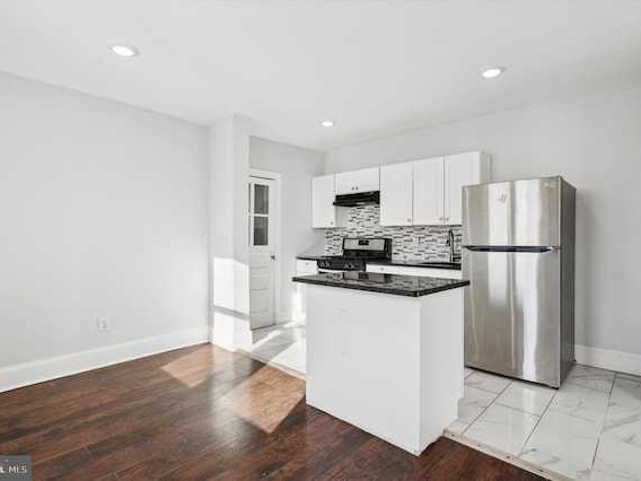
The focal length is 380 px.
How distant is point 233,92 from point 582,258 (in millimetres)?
3463

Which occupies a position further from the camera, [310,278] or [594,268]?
[594,268]

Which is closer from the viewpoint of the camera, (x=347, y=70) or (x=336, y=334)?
(x=336, y=334)

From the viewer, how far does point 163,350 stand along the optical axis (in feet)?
12.6

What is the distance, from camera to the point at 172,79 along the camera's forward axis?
10.0 feet

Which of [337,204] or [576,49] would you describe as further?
[337,204]

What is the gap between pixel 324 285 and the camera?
96.5 inches

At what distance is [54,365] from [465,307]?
3.55m

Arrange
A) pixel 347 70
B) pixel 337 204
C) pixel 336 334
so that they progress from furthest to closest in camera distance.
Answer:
pixel 337 204
pixel 347 70
pixel 336 334

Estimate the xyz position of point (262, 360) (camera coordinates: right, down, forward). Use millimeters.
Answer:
(-556, 1144, 3590)

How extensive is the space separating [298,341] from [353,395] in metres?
1.93

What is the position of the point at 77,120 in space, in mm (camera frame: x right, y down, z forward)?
(-2139, -1056, 3287)

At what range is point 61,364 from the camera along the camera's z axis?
10.4 feet

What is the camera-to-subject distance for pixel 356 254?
16.9 ft

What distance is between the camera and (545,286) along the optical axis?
9.68 feet

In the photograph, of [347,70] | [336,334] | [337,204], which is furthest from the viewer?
[337,204]

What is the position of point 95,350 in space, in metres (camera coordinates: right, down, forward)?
(-2.04, 1.00, 3.39)

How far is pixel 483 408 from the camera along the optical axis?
259cm

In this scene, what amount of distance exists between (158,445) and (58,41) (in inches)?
104

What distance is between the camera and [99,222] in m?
3.42

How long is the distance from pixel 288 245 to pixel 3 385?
320 centimetres

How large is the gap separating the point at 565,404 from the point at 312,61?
303 cm

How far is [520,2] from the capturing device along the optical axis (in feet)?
6.89
